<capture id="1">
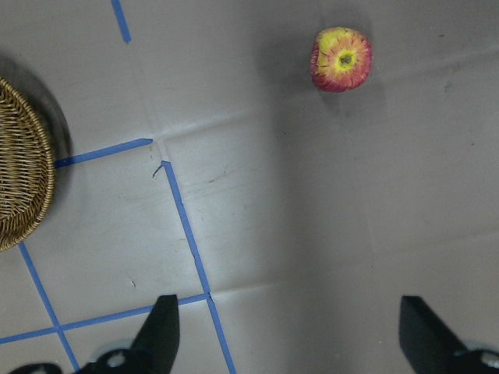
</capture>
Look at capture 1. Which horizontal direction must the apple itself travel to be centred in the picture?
left
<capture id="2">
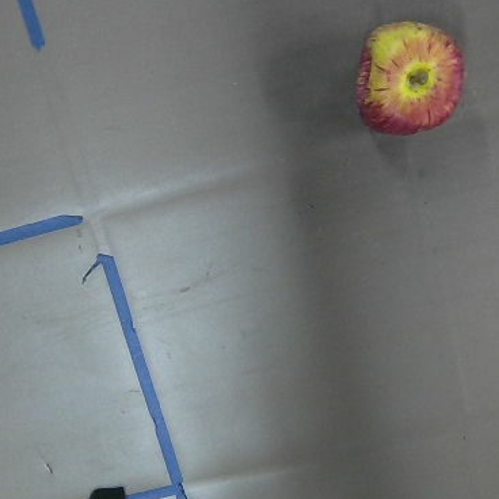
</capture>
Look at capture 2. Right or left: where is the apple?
right
